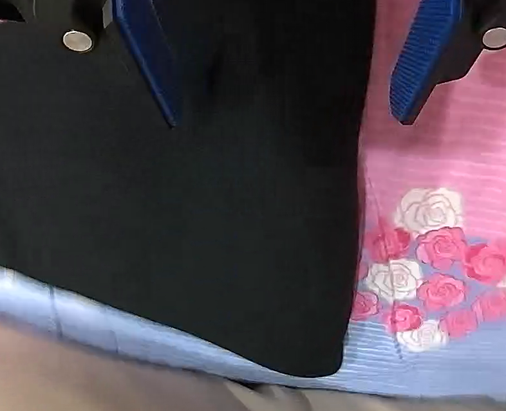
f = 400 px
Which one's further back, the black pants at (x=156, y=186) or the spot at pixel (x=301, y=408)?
The spot at pixel (x=301, y=408).

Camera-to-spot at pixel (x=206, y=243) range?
Approximately 21.1 centimeters.

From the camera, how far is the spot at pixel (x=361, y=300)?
Approximately 25.5 centimeters.

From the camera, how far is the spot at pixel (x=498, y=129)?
Approximately 16.0 centimeters.

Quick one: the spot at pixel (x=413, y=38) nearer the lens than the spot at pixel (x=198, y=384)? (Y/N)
Y.

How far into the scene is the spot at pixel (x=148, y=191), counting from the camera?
Approximately 20.5 centimeters.

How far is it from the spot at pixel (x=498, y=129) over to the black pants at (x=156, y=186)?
Approximately 17.3 centimeters.

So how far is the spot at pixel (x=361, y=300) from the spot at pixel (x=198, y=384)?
Approximately 15.6 centimeters.

